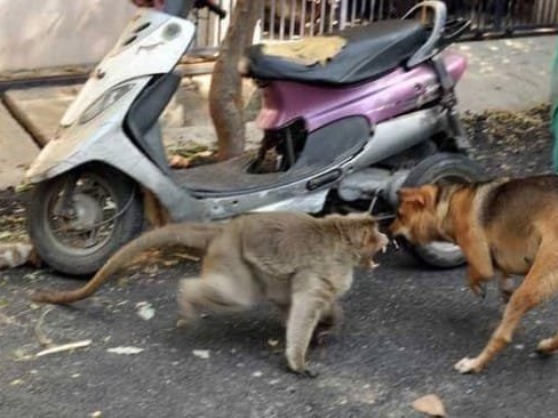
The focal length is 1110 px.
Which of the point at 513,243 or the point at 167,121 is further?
the point at 167,121

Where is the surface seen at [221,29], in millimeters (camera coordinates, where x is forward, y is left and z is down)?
(8870, 459, -1431)

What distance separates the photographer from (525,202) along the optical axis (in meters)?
4.80

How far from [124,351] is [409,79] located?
209 cm

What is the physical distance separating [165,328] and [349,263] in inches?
36.6

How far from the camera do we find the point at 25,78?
8170 mm

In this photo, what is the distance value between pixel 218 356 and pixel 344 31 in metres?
2.11

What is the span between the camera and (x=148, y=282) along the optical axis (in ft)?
18.2

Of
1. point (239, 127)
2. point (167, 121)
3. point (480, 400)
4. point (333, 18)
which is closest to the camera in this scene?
point (480, 400)

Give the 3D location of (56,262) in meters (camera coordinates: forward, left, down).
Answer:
(5.44, 1.08, 0.26)

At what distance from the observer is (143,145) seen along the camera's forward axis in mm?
5338

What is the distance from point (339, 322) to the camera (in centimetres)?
502

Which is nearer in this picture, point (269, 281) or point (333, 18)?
point (269, 281)

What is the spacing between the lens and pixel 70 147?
5215 mm

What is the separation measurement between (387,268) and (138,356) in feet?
5.22

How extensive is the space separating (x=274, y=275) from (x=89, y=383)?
88 cm

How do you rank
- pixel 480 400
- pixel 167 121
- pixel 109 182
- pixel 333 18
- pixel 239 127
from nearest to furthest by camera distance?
pixel 480 400, pixel 109 182, pixel 239 127, pixel 167 121, pixel 333 18

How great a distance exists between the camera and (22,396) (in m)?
4.43

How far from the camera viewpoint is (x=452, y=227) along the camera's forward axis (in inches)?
198

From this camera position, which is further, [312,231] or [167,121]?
[167,121]

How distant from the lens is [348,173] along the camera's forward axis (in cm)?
568

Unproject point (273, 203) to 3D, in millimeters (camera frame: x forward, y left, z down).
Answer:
(5564, 26, -26)

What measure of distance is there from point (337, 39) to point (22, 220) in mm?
2059
